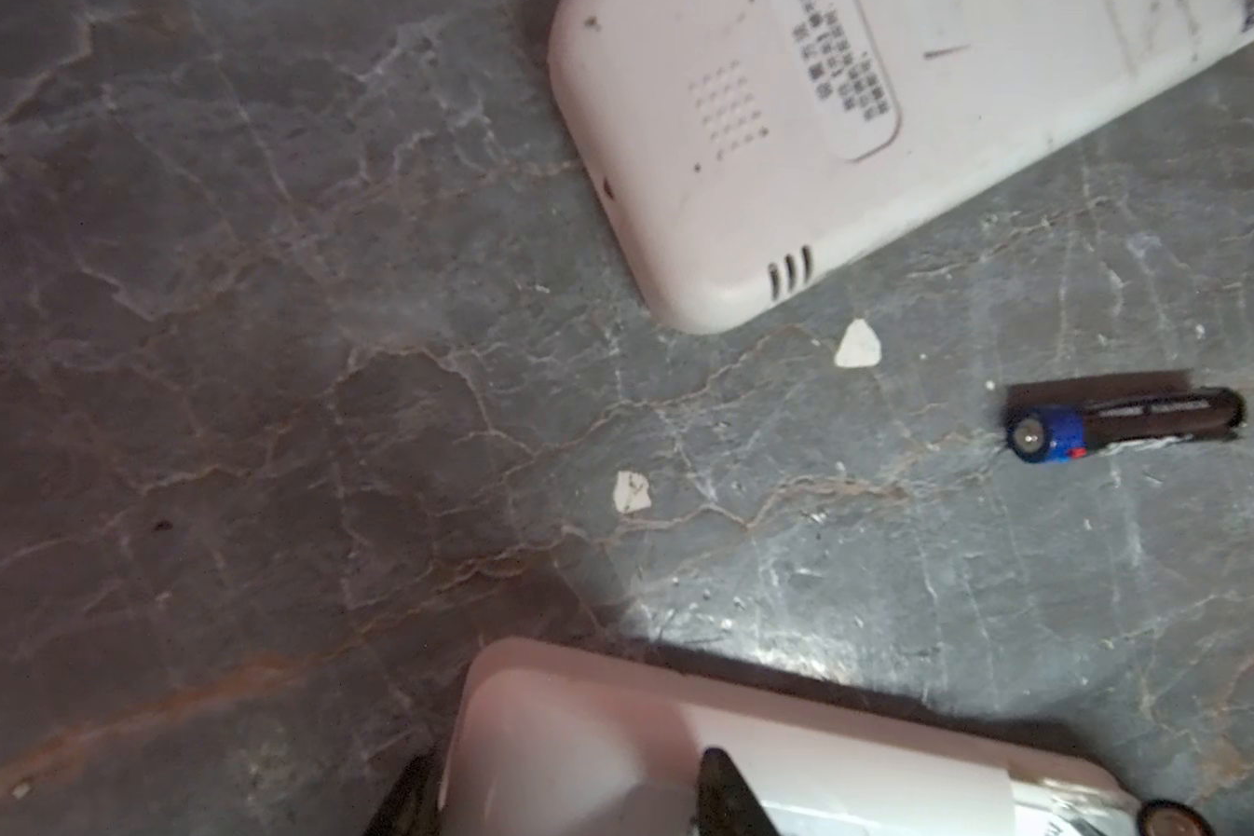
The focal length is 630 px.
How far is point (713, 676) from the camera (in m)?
0.114
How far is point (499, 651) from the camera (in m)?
0.103
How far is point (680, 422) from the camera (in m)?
0.110
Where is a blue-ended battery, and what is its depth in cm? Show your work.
Location: (1124, 432)
Endpoints: (1006, 437), (1245, 412)
Apparent size = sqrt((1245 - 1006)^2 + (437 - 412)^2) = 240 px
Real size ≈ 4.4 cm
Depth = focal length * real size / apparent size = 630 * 4.4 / 240 = 11.6 cm
